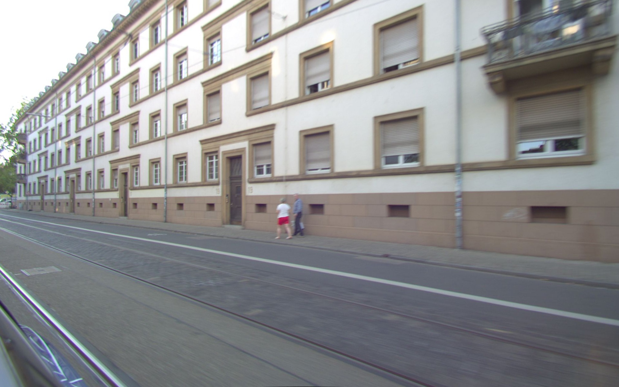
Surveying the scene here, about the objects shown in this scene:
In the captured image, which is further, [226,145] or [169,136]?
[169,136]

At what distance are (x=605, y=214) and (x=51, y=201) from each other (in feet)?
169

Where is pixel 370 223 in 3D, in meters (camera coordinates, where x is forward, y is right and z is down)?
(11.31, 2.32, 1.06)

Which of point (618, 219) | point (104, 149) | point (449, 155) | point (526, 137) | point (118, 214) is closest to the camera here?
point (618, 219)

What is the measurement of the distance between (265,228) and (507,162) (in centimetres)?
977

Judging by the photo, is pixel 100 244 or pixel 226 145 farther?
pixel 226 145

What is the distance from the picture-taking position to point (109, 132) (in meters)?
28.2

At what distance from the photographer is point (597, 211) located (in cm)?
747

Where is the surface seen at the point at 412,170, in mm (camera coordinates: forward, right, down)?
(10245, 3440, -667)

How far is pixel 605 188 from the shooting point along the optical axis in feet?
24.2

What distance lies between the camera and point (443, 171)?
9.72 m

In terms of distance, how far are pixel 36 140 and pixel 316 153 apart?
174 ft

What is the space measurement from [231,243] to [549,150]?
10040 millimetres

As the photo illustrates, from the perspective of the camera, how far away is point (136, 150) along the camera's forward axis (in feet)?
79.9

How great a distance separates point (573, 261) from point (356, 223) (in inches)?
240

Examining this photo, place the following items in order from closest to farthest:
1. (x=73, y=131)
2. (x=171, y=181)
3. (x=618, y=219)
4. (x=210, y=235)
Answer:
(x=618, y=219) → (x=210, y=235) → (x=171, y=181) → (x=73, y=131)

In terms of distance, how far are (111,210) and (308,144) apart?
22.1m

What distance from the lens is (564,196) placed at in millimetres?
7867

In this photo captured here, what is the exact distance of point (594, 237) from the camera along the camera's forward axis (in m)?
7.53

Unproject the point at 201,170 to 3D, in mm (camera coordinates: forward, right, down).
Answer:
(18397, -5923, -1201)

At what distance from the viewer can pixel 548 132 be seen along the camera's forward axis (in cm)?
823

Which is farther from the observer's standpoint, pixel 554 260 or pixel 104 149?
pixel 104 149

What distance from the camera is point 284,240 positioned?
11.9 m
